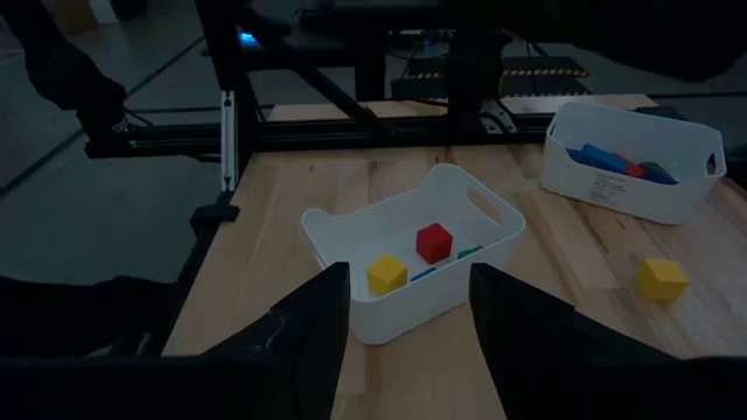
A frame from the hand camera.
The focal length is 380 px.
(1) How broad is the red cube at x=434, y=243 in centimetres? Tell me briefly.
Solution: Probably around 4.0 cm.
(2) Depth estimate for the yellow cube at x=388, y=274, please. Measure in centimetres. Tell me briefly.
Solution: 36.7 cm or so.
